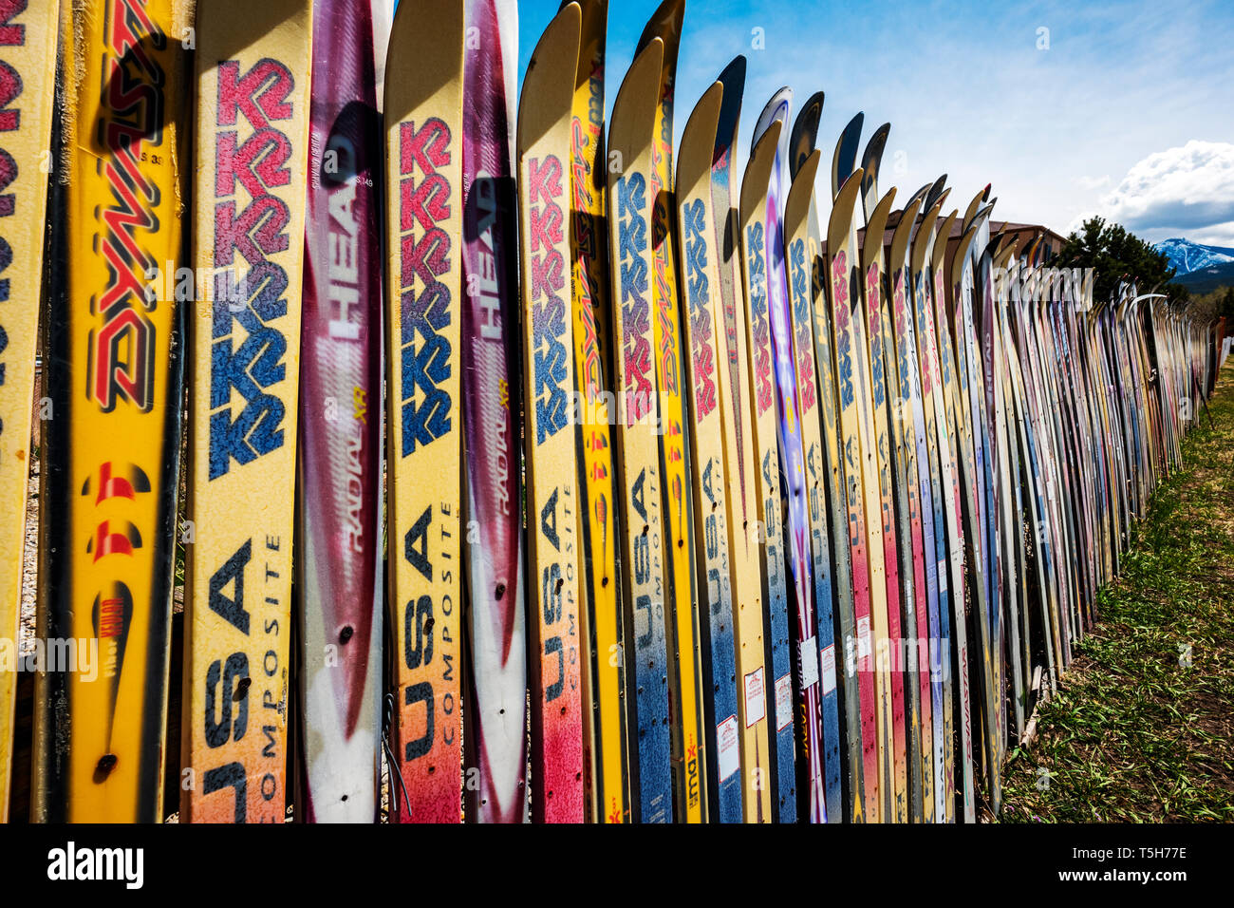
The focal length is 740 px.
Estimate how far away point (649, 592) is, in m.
1.13
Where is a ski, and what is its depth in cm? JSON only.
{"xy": [638, 427], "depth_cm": 113.0}
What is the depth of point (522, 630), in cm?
99.9
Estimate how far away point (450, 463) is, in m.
0.93
